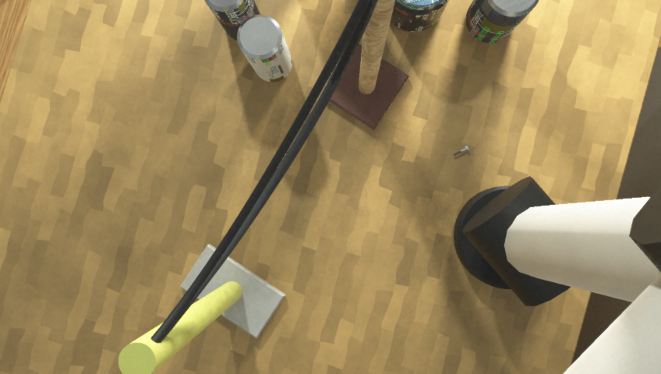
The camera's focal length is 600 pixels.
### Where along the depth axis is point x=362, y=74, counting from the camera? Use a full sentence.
From the viewpoint of this photo, point x=362, y=74 is 70.1 cm away.

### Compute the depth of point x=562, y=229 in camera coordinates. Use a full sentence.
Point x=562, y=229 has a depth from the camera of 50.4 cm.

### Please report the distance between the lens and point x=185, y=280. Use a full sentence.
The camera is separated from point x=185, y=280 by 80.5 cm.

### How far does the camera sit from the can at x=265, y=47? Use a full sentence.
Relative to the camera, the can at x=265, y=47 sits at a depth of 69.2 cm.

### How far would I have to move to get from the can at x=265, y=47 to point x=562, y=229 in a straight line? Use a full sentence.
From the can at x=265, y=47 to point x=562, y=229 it is 38.4 cm.

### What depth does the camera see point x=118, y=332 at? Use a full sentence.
The camera's distance to point x=118, y=332 comes out to 82.0 cm.

